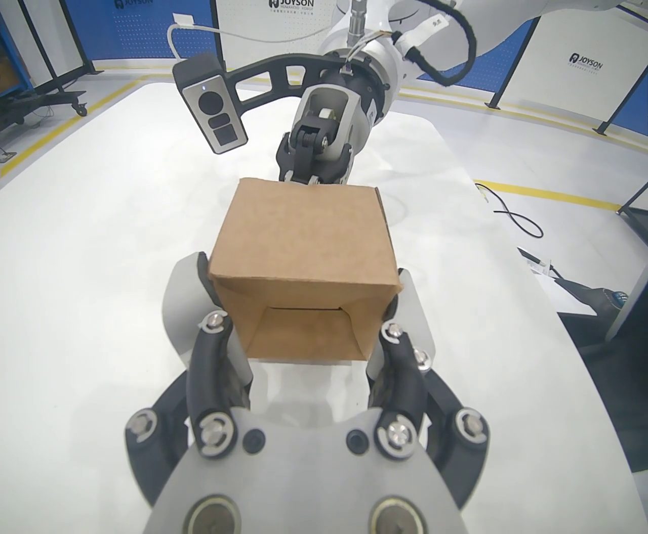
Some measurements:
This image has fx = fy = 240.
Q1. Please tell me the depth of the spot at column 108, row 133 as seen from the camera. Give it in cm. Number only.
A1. 33.1

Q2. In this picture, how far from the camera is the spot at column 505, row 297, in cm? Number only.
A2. 22.3

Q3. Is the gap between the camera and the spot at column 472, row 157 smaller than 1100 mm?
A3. no

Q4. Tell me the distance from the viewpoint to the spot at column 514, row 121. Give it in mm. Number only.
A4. 2352

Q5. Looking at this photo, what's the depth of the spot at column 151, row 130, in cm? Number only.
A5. 34.6

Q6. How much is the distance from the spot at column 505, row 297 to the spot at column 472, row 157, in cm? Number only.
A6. 202.8

